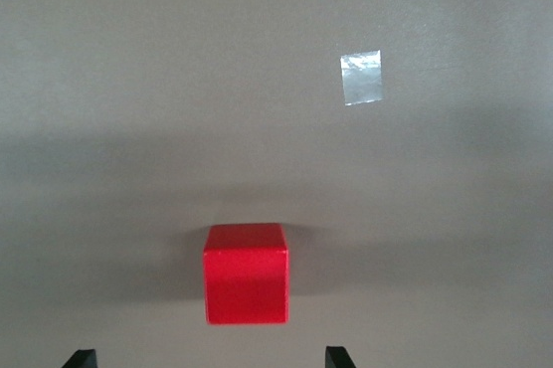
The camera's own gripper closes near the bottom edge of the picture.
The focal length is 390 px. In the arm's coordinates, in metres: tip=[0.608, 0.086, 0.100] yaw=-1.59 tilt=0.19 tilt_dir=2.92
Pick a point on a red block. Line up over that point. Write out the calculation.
Red block: pixel (247, 265)
Where the gripper would land: (223, 288)
Error right in the image ≈ 0.014 m
Error up in the image ≈ 0.014 m
Image right, in the arm's axes = (cos(yaw), sin(yaw)) = (cos(-1.59), sin(-1.59)) = (-0.019, -1.000)
Image up, in the arm's axes = (-sin(yaw), cos(yaw)) = (1.000, -0.019)
Move = error right · image right + error up · image up = 0.014 · (-0.019, -1.000) + 0.014 · (1.000, -0.019) = (0.014, -0.014) m
Goal = tip + move = (0.608, 0.086) + (0.014, -0.014) = (0.622, 0.072) m
Length of the move = √(0.014² + (-0.014)²) = 0.01980 m
Already lined up (within 0.02 m)? 0.01980 < 0.02, so yes
